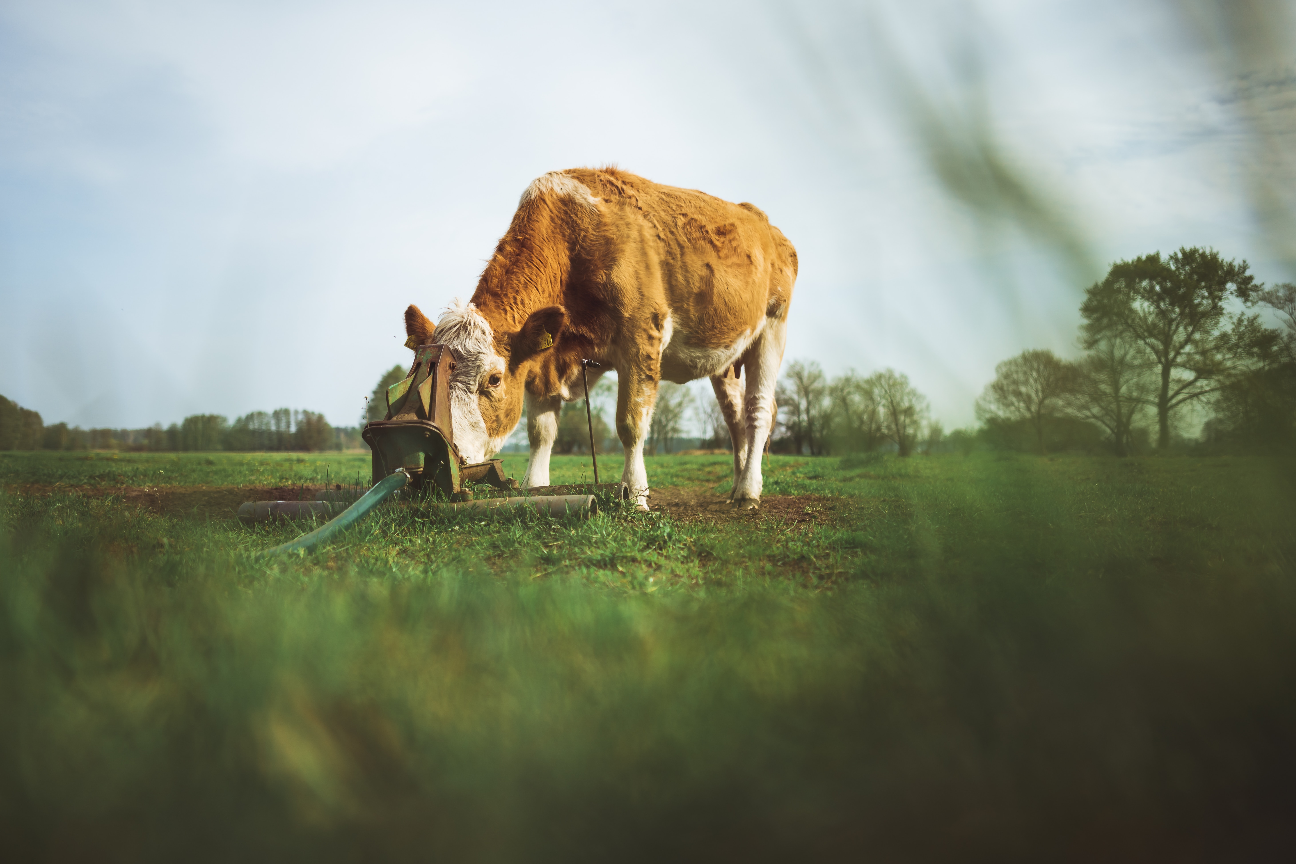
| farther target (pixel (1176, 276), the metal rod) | the metal rod |
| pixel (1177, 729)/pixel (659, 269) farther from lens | pixel (659, 269) |
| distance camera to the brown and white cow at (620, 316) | 10 feet |
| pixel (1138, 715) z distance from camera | 3 feet |
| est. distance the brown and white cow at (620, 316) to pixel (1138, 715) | 8 feet |
